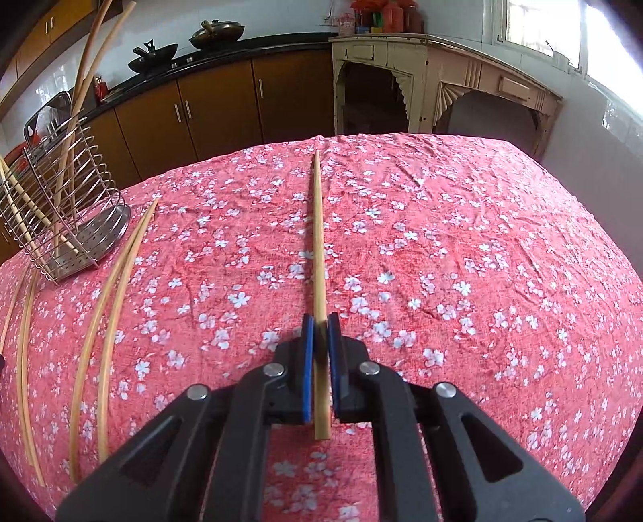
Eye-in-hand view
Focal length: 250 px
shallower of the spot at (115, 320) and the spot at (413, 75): the spot at (115, 320)
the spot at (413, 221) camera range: 18 centimetres
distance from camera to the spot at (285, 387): 7 centimetres
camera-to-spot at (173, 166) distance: 110 centimetres
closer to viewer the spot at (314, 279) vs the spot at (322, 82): the spot at (314, 279)
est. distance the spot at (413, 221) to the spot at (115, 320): 23 centimetres
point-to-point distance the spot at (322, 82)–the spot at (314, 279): 126 centimetres
